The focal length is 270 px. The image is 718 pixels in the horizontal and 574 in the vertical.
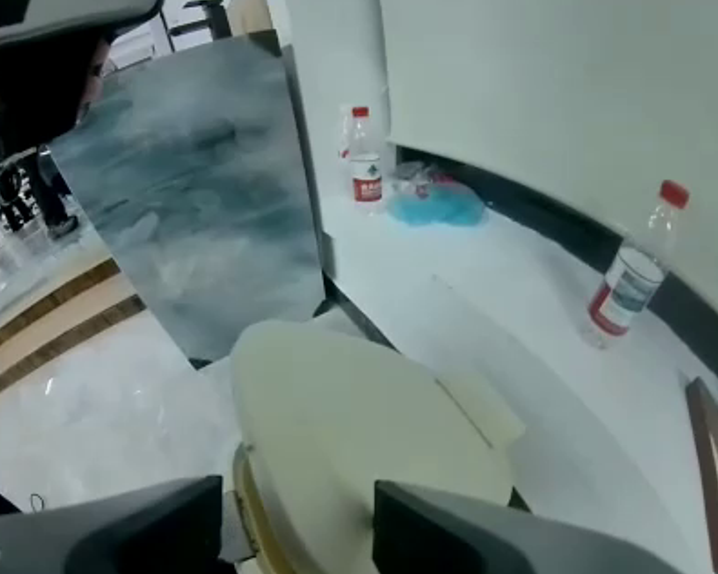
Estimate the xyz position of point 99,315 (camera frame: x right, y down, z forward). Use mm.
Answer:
(-1150, 73, 881)

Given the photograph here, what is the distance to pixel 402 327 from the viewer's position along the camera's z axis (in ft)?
2.051

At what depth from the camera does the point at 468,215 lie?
1.917ft

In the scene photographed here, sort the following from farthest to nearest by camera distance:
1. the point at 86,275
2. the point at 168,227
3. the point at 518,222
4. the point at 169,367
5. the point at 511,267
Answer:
1. the point at 86,275
2. the point at 169,367
3. the point at 518,222
4. the point at 168,227
5. the point at 511,267

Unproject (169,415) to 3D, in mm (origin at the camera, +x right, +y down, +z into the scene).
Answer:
(-562, 374, 629)

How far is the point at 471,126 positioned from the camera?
515 millimetres

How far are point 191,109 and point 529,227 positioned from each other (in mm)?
724

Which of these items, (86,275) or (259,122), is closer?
(259,122)

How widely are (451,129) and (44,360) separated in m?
1.809

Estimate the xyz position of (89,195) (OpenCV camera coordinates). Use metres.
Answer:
(-0.526, -0.223, 0.394)

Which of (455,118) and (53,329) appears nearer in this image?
(455,118)

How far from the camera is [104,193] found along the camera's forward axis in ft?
1.355

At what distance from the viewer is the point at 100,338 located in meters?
0.874

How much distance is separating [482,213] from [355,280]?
36.1cm

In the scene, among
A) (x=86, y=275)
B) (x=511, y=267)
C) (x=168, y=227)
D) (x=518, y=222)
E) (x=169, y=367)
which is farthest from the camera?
(x=86, y=275)

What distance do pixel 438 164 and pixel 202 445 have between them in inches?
38.11

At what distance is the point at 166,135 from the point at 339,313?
71.9 centimetres

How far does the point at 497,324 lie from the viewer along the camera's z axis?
1.242 ft

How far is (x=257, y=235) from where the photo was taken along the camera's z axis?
2.217ft

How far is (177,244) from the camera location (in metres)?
0.560

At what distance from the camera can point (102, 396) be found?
2.138 feet

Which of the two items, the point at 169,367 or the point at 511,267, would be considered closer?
the point at 511,267

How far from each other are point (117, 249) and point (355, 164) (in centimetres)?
55.9
